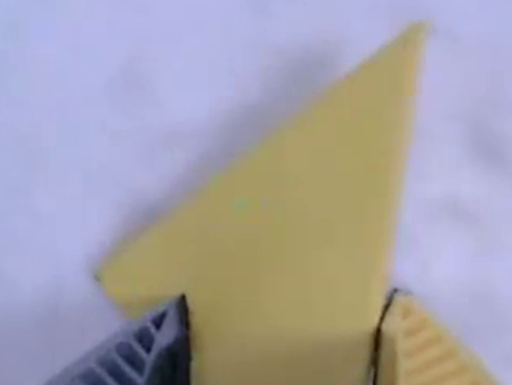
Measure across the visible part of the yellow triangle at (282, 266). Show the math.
Real size ≈ 4.3 cm
Endpoints: (132, 240), (387, 285)
Apparent size = √((387 − 132)² + (285 − 240)²) = 259 px
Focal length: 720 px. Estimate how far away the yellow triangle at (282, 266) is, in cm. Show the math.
Depth = focal length × real size / apparent size = 720 × 4.3 / 259 = 12.0 cm
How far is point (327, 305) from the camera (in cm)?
11.5
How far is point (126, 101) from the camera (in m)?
0.116
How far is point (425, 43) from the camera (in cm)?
10.8
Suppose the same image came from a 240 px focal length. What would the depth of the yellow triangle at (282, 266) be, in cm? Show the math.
Depth = focal length × real size / apparent size = 240 × 4.3 / 259 = 4.0 cm
